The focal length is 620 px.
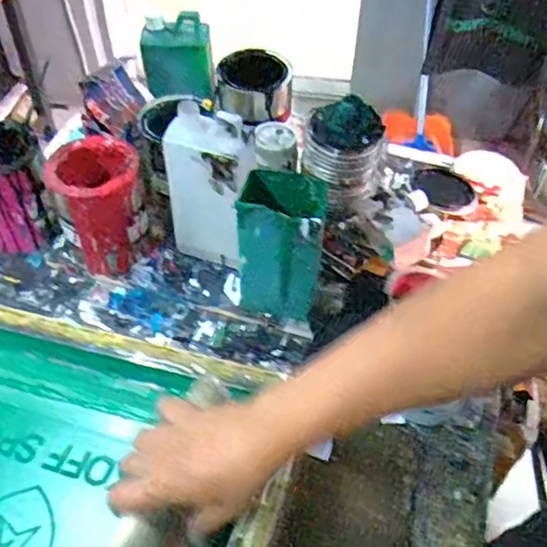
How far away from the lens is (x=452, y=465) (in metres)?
0.675

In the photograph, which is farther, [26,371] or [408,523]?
[26,371]

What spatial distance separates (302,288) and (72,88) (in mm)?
1827

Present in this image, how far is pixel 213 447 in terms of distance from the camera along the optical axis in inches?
18.55

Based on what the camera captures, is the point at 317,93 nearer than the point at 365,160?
No

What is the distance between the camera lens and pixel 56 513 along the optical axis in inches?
23.54

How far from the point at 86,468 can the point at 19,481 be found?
66 millimetres

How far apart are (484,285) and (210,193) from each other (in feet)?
1.351

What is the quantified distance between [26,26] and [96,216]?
1.622m

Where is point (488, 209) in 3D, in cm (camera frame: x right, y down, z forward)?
(32.4, -9.7, 91.7)

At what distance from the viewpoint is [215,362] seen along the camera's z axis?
2.133 feet

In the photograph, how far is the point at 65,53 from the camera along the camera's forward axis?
7.047 feet

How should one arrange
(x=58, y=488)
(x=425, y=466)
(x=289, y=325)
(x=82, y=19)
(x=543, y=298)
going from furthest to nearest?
(x=82, y=19) → (x=289, y=325) → (x=425, y=466) → (x=58, y=488) → (x=543, y=298)

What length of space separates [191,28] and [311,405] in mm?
599

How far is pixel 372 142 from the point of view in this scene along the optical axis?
79.9 cm

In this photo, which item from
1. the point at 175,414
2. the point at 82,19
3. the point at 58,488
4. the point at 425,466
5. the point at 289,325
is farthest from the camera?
the point at 82,19

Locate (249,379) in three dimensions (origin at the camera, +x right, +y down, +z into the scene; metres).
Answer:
(-0.024, 0.109, 0.636)

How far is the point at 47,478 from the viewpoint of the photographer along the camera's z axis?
2.039 ft

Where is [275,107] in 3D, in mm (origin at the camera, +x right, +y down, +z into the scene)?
(3, -239, 874)

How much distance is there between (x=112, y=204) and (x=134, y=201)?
2.6 centimetres

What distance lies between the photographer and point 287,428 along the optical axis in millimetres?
440

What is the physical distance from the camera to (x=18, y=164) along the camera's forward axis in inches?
31.74

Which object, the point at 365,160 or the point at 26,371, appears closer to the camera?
the point at 26,371
